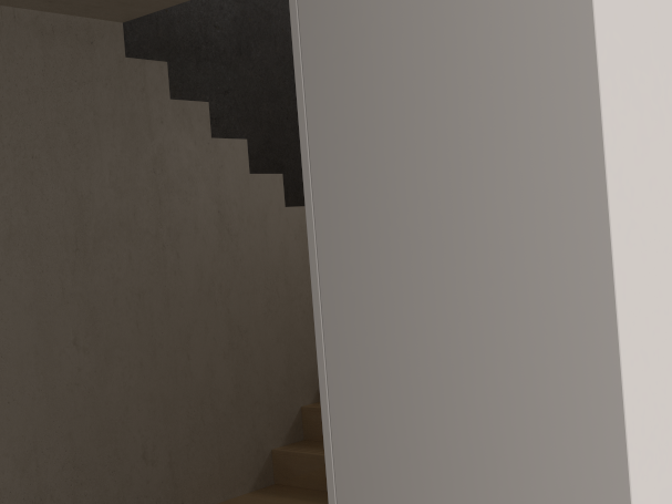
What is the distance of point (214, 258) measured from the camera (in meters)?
4.88

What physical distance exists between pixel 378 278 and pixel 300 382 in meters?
3.64

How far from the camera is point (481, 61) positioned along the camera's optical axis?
158 cm

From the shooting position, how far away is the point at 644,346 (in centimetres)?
153

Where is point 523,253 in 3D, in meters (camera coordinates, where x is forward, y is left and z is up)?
(1.55, -0.29, 0.00)

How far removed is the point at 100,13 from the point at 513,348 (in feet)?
10.7

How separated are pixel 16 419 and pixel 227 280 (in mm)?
1327

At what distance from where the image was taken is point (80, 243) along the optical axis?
4.28 metres

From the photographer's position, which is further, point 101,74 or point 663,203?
point 101,74

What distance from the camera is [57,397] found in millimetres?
4146

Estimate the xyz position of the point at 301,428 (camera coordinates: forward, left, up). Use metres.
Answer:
(5.30, 0.19, -0.95)

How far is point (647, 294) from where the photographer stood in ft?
5.06

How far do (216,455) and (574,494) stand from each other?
3490 mm

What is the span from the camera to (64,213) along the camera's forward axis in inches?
166

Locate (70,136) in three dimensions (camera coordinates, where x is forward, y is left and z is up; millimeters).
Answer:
(4265, 1161, 503)

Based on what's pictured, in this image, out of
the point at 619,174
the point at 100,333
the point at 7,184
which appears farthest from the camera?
the point at 100,333

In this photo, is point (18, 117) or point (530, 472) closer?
point (530, 472)

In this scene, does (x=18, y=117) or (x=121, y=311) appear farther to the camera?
(x=121, y=311)

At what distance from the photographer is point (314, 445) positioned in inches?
202

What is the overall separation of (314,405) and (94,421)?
138cm

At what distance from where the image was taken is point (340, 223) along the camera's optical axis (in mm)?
1790

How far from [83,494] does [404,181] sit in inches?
120

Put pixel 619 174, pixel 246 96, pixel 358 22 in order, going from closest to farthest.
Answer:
pixel 619 174 → pixel 358 22 → pixel 246 96
